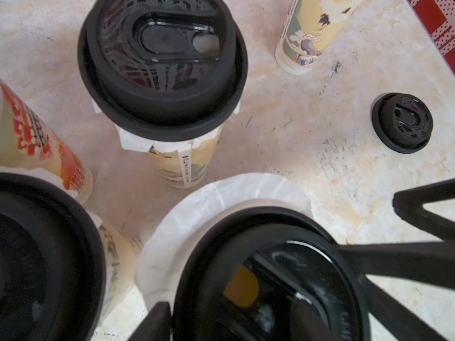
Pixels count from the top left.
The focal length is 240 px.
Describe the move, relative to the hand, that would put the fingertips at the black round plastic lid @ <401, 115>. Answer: 9.7 in to the right, 0.4 in up and 11.0 in forward
